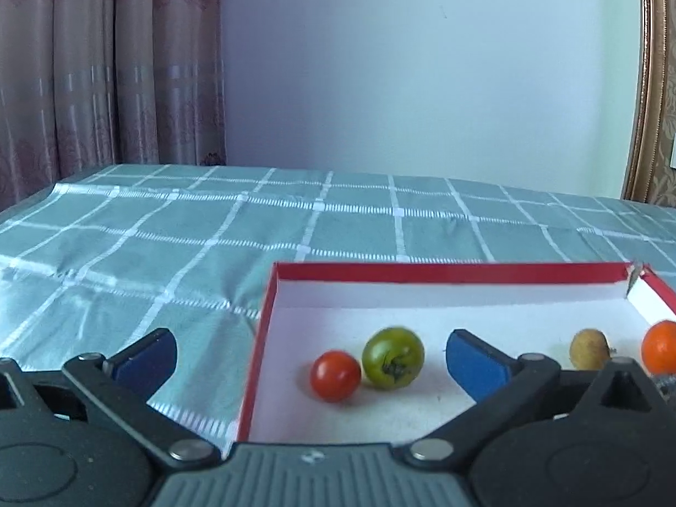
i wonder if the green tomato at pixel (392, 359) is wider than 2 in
No
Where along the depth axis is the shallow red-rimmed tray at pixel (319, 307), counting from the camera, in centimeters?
29.0
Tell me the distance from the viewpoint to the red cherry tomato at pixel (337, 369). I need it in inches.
8.0
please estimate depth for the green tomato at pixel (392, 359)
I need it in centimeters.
20.5
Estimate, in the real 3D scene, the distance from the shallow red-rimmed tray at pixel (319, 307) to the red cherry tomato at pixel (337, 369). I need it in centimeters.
8.9
